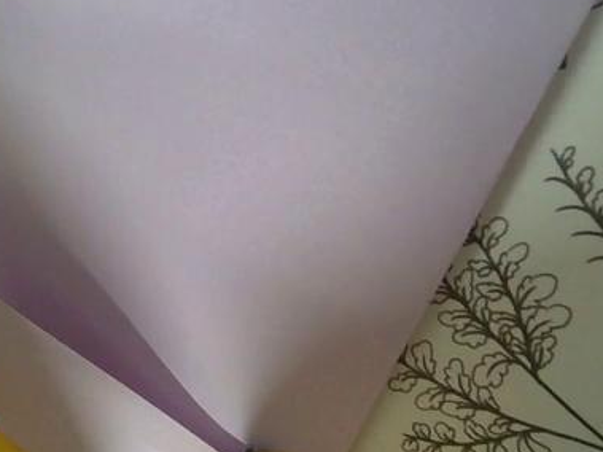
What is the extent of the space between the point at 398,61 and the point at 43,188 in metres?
0.067

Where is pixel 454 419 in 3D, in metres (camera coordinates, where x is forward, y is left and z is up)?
(0.081, -0.019, -0.025)

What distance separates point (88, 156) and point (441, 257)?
2.34 inches

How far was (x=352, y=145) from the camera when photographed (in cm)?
8.0

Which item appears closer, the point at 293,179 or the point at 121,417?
the point at 293,179

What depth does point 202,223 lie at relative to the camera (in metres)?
0.093

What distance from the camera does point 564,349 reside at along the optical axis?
2.88 inches

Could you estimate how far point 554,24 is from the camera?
0.067 m

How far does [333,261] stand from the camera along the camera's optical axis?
0.276 ft

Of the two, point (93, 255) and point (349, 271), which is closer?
point (349, 271)

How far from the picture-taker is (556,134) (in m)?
0.069

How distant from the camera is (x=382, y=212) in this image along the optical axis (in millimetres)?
80

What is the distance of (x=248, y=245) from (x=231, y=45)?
0.091ft

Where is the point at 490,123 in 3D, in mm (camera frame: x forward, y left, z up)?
(72, -21, 11)

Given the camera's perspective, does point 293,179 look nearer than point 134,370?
Yes

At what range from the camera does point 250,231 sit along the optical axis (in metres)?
0.089

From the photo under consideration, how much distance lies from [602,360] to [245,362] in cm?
4.8

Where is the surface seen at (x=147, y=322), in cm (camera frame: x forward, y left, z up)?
(10.2, 2.6, -1.6)

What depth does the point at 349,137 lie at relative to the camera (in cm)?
8.0

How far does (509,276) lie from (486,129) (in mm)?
17

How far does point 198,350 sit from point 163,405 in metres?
0.014
